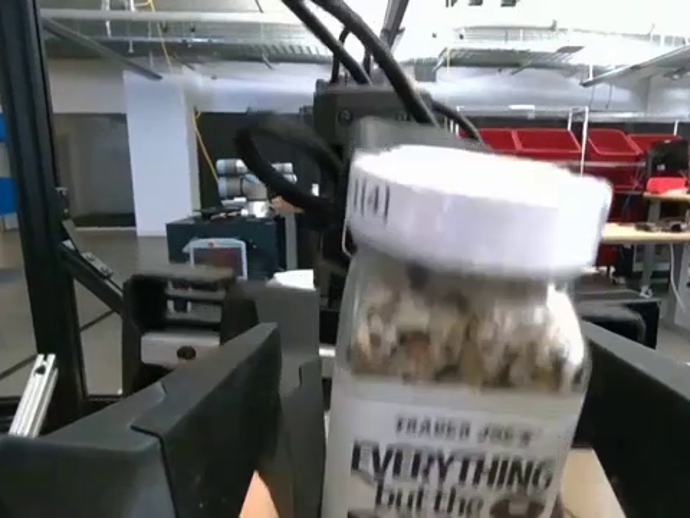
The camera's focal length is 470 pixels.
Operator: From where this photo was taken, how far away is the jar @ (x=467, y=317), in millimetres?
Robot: About 69 millimetres from the camera.
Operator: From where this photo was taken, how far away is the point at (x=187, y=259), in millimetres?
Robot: About 2644 millimetres from the camera.
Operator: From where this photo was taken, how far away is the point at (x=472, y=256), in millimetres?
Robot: About 65 millimetres from the camera.
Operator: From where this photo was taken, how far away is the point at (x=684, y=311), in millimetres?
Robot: About 3521 millimetres from the camera.
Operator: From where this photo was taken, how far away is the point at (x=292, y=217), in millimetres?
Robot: About 2848 millimetres from the camera.
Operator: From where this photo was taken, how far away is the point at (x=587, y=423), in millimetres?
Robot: About 91 millimetres from the camera.
